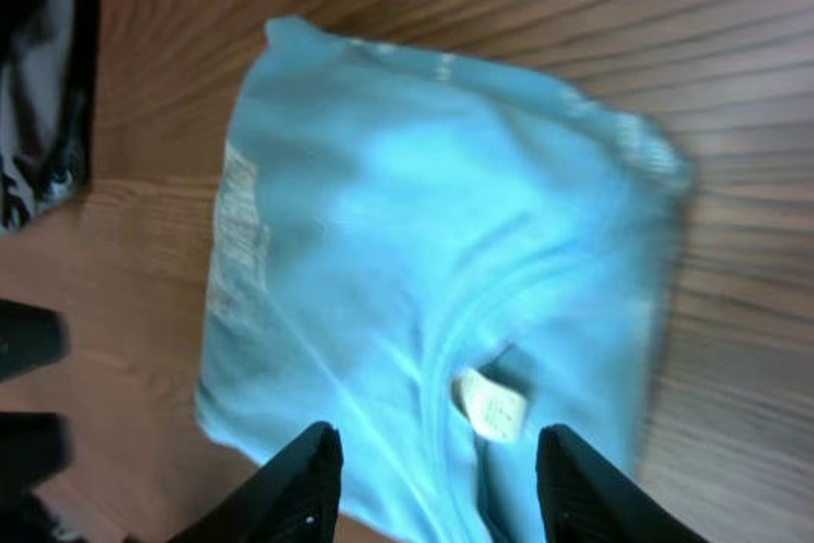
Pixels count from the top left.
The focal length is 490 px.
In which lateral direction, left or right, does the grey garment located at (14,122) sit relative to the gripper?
Left

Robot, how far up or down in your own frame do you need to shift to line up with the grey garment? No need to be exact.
Up by 0.02 metres

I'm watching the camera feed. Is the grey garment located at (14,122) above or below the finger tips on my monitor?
Above

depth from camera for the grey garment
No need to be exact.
Roughly 0.35 metres

